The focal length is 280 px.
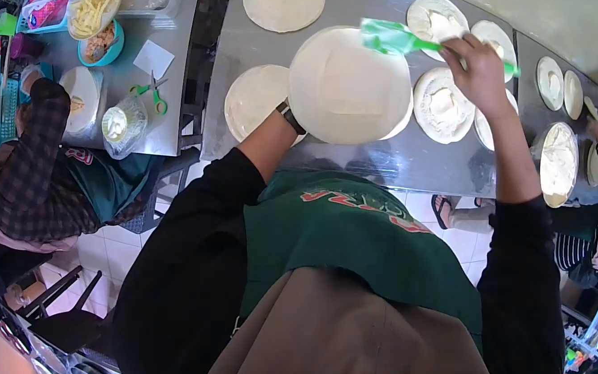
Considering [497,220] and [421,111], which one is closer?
[497,220]

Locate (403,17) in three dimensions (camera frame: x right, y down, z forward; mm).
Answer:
(277, -447, 592)

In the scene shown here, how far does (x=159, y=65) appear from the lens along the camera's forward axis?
1.797ft

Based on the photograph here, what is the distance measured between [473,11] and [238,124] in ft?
2.56

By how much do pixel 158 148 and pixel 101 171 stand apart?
0.853 ft

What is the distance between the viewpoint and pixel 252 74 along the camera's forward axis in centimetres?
58.6

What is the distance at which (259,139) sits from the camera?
1.368 feet

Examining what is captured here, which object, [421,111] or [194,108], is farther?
[194,108]

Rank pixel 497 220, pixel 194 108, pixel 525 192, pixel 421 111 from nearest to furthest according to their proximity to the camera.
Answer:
pixel 525 192, pixel 497 220, pixel 421 111, pixel 194 108

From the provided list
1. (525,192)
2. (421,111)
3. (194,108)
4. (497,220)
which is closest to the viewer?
(525,192)

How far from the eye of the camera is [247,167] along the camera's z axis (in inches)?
16.61

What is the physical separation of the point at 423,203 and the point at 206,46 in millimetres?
1263

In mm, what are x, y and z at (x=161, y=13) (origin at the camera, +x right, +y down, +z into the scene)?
(-345, -411, 512)

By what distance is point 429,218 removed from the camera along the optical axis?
55.96 inches

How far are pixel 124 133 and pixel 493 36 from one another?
3.370 feet

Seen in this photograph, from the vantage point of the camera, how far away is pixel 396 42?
0.35 metres

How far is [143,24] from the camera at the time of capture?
517 millimetres

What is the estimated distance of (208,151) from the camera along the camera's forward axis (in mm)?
640

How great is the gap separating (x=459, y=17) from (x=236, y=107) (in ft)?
2.22

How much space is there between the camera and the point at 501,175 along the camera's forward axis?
0.31 metres

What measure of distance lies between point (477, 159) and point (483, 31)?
39.5cm

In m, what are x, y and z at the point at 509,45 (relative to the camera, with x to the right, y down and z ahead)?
(0.658, -0.420, 0.582)
